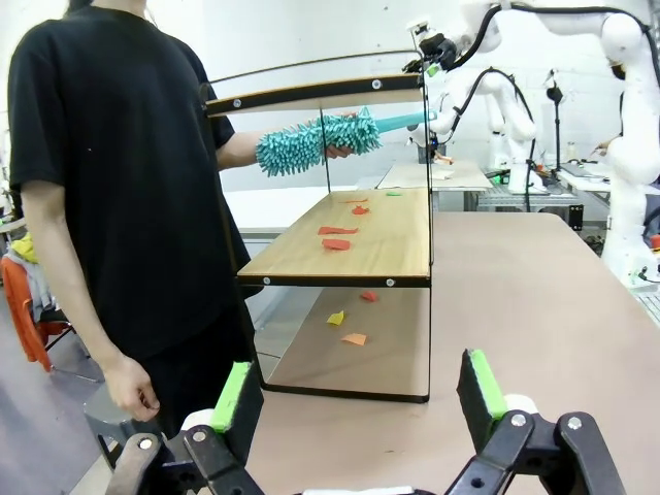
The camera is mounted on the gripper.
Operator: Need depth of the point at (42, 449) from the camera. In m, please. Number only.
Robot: 1.20
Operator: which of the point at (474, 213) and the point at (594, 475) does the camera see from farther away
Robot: point at (474, 213)
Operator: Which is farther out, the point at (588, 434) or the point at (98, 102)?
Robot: point at (98, 102)
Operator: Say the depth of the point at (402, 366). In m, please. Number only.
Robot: 0.47
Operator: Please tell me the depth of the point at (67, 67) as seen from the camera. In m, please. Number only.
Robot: 0.35
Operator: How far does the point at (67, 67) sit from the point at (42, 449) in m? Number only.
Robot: 1.75
